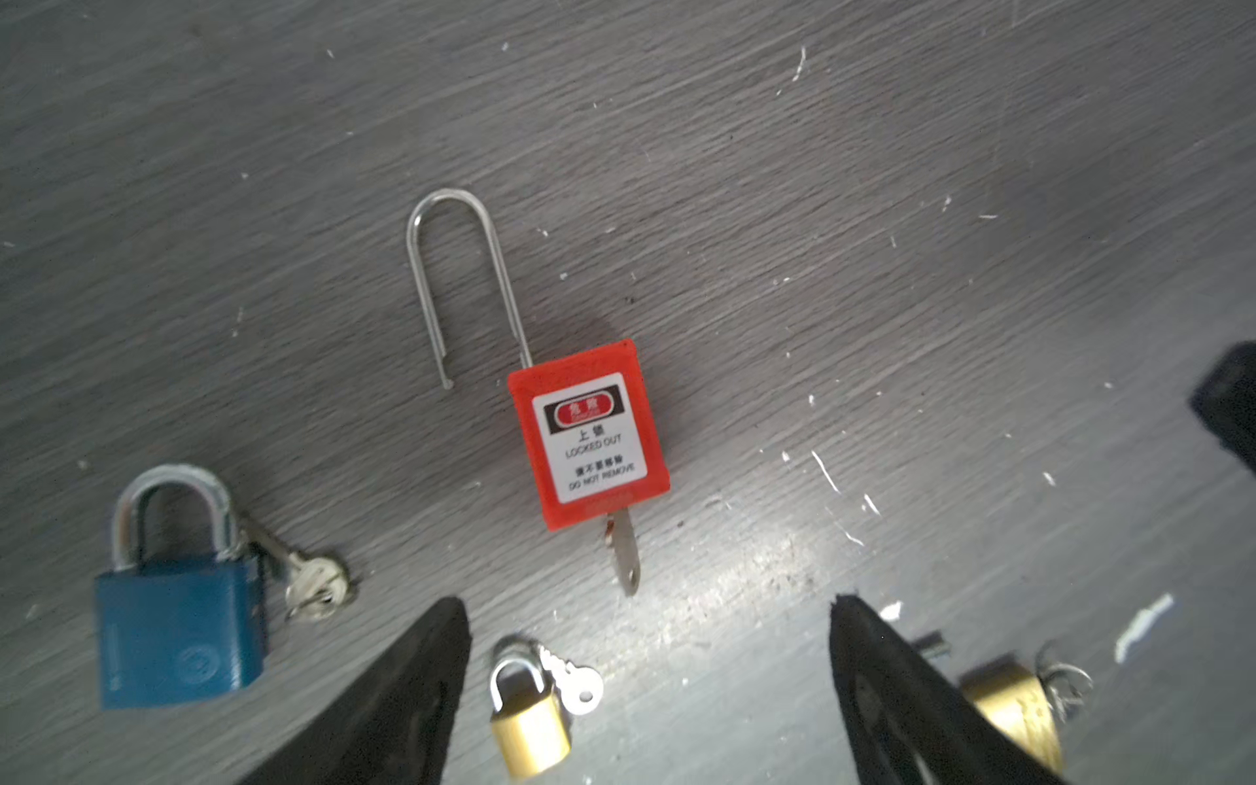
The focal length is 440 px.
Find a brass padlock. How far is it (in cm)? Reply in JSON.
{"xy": [530, 729], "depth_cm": 14.0}
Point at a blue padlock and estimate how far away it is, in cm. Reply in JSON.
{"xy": [180, 623], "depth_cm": 12.3}
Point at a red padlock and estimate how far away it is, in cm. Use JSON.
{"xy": [582, 404], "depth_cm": 13.1}
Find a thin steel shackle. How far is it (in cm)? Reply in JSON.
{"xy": [442, 194], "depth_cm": 14.2}
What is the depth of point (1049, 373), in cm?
17.1
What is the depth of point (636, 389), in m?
0.134
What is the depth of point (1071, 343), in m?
0.173
